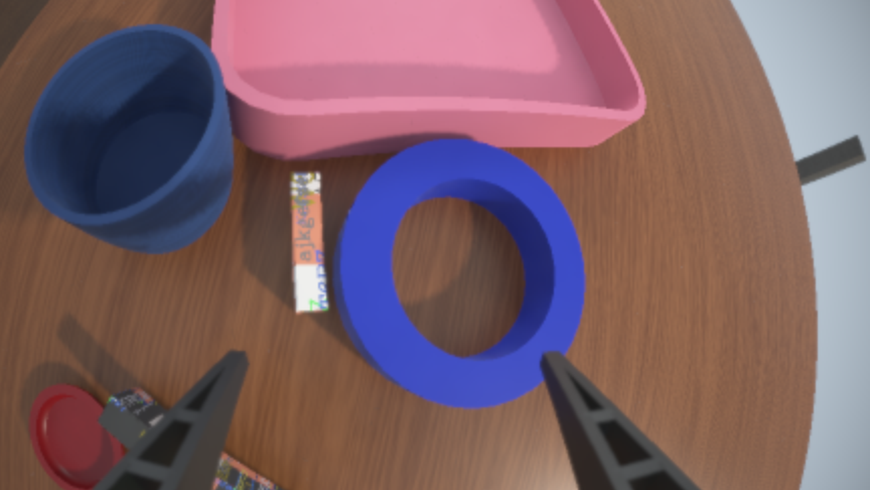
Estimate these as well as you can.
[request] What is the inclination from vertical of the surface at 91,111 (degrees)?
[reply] 3 deg
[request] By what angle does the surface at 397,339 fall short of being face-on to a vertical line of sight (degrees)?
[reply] 0 deg
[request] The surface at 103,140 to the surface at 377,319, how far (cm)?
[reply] 14 cm
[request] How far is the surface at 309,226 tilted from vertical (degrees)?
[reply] 89 deg
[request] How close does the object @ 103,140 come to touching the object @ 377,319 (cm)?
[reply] 5 cm
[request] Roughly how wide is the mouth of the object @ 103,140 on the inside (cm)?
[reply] 7 cm
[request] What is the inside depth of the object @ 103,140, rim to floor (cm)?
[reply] 5 cm
